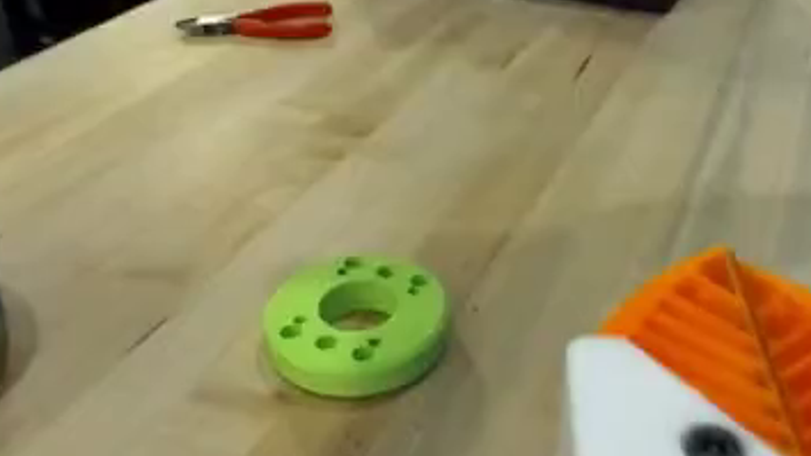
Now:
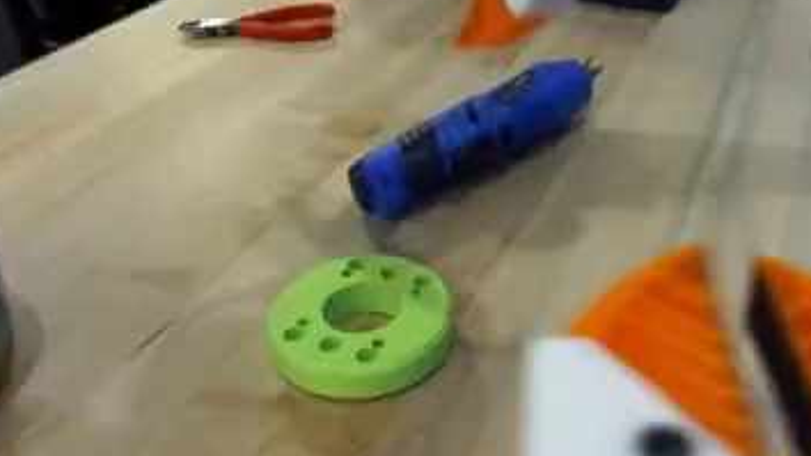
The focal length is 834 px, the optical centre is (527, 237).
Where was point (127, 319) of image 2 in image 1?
[122, 316]
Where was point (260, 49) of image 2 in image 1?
[256, 47]
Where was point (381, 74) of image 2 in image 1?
[378, 73]
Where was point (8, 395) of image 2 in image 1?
[1, 391]
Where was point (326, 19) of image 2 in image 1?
[323, 18]
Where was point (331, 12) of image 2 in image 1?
[328, 11]
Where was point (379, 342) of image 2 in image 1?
[375, 340]
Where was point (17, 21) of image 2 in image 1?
[12, 18]
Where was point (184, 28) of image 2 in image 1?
[181, 26]
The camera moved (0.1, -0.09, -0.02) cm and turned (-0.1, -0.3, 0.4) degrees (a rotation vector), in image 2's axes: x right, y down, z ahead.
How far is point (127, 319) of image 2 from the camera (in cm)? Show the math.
Same point in image 1: (122, 316)
Lens distortion: small
Without the rotation = (122, 316) rotated by (0.1, 0.3, -0.4) degrees = (128, 317)
Shift in y = 317 - 319 = -2 px, too small to triangulate
Depth ≈ 42.5 cm
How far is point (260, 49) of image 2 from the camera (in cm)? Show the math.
Same point in image 1: (256, 47)
Lens distortion: small
Without the rotation = (256, 47) rotated by (0.1, 0.3, -0.4) degrees = (259, 48)
Shift in x = 259 - 260 = -1 px, too small to triangulate
Depth ≈ 70.7 cm
